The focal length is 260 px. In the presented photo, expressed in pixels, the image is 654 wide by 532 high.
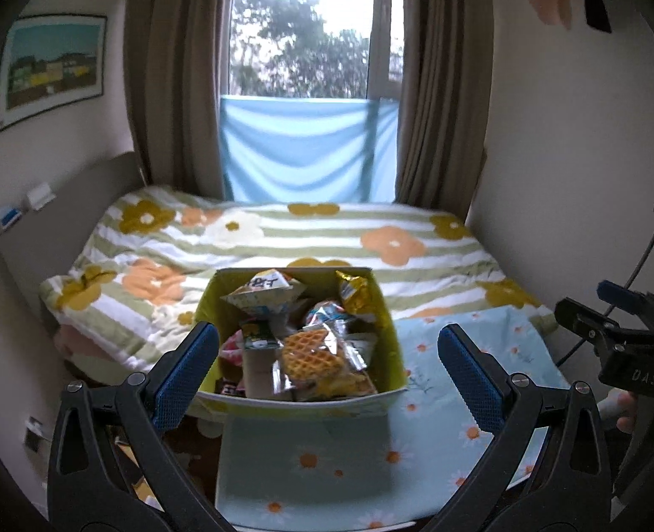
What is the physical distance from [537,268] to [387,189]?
3.510ft

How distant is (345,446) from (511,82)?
1.593m

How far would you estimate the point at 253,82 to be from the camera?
1205 mm

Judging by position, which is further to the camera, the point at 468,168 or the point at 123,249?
the point at 468,168

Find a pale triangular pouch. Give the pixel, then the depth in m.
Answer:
(264, 290), 0.378 m

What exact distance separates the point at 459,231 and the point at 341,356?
1.138m

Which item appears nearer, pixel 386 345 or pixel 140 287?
pixel 386 345

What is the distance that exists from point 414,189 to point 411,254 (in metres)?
0.581

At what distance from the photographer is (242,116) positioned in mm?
1297

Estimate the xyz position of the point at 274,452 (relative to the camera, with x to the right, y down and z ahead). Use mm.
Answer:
(-81, 291, 322)

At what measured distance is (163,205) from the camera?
1.166 m

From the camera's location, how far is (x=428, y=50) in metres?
0.920

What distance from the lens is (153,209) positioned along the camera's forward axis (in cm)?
110.4

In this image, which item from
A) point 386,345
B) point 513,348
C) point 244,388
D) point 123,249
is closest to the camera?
point 244,388

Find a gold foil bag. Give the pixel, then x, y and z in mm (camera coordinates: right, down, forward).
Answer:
(355, 292), at (46, 43, 421)

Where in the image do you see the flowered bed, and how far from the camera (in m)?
(287, 241), 1.104 m

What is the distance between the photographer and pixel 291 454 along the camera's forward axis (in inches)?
12.68

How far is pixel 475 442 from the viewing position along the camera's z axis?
0.315 metres

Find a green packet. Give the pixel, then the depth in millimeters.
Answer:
(258,334), 380 millimeters

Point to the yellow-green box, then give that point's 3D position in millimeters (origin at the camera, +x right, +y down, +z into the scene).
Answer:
[384, 330], at (93, 105, 406)

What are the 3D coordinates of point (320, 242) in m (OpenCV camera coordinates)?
(-0.027, -0.101, 1.108)

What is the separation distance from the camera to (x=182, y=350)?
86mm
